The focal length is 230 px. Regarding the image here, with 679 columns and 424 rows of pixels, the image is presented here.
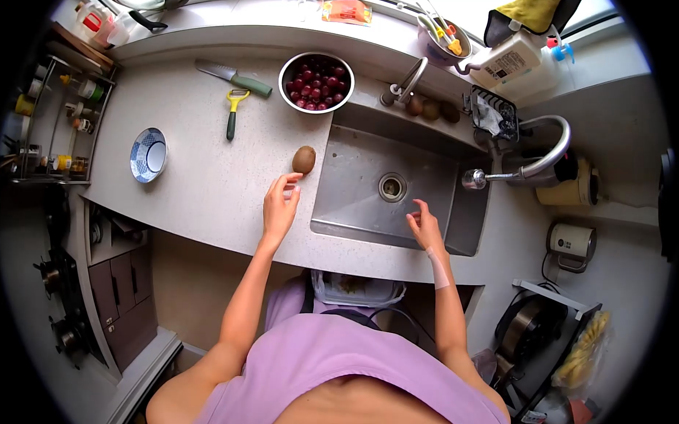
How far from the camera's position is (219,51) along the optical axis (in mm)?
446

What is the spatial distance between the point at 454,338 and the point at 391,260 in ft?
0.940

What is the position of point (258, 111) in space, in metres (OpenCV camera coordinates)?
(-0.206, -0.259, 0.508)

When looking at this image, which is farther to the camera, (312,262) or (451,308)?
(312,262)

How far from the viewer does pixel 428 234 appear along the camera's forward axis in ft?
1.604

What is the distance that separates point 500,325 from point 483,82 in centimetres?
90.9

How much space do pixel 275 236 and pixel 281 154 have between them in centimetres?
22.9

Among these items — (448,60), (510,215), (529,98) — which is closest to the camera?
(448,60)

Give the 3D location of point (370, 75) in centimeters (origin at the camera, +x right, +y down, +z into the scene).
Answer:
(8.5, -37.0, 52.2)

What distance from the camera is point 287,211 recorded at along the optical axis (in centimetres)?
41.3

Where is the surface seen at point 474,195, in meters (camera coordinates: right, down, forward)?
(0.495, -0.058, 0.711)

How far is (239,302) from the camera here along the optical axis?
0.344m

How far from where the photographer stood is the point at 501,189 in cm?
63.2

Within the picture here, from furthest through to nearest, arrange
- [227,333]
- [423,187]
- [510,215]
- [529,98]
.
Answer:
[423,187], [510,215], [529,98], [227,333]

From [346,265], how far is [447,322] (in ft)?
0.978

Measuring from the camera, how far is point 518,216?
651mm

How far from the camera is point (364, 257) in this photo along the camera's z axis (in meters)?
0.583

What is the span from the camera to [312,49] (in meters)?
0.459

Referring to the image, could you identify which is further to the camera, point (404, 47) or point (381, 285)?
point (381, 285)

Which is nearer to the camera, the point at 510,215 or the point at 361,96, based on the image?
the point at 361,96

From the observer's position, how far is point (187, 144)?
0.489 metres

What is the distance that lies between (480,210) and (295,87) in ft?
2.287

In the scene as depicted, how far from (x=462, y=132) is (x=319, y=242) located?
0.539 m
